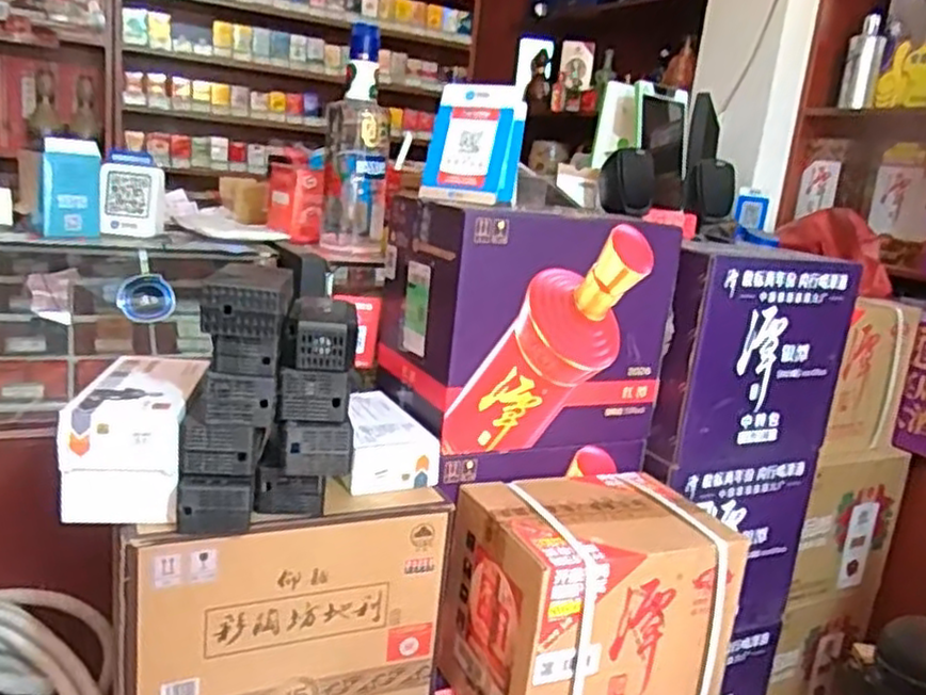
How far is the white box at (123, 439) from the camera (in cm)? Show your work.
Endpoints: (131, 355), (131, 524)
Real size ~ 20.5 cm
Size in the image = 524 - 355 = 169 px
Focal length ~ 760 px
Depth = focal length * real size / size in the image = 760 * 20.5 / 169 = 92.2 cm
